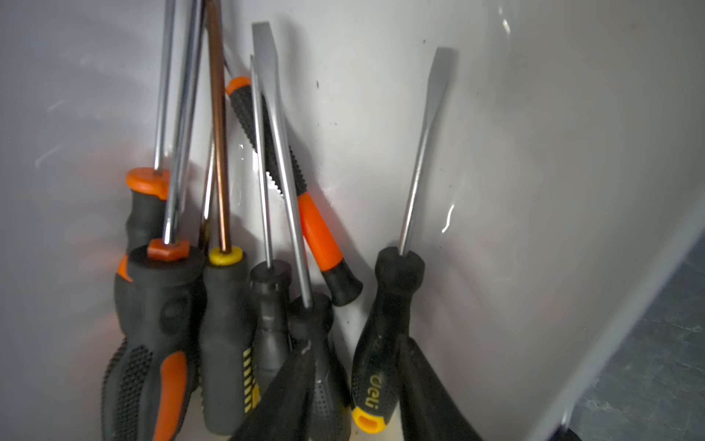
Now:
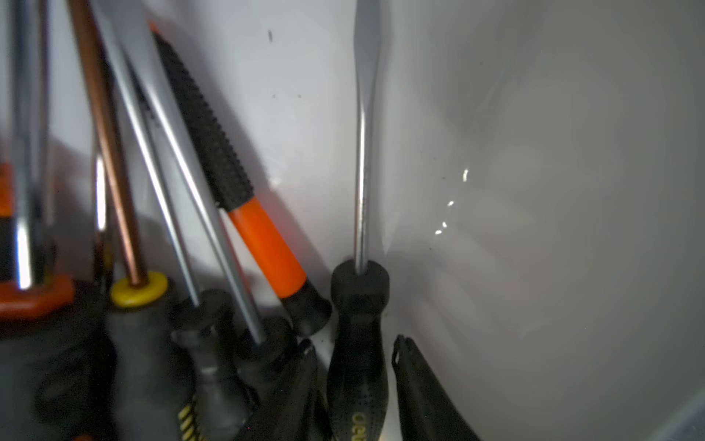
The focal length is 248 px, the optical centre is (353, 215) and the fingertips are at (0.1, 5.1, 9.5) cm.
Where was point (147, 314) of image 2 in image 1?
[231, 272]
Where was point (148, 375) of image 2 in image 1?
[227, 317]
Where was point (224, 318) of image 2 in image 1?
[284, 282]
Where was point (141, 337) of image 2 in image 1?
[225, 288]
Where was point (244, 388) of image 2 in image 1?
[288, 341]
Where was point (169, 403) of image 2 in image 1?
[238, 341]
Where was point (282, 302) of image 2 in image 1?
[323, 276]
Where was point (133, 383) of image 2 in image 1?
[217, 322]
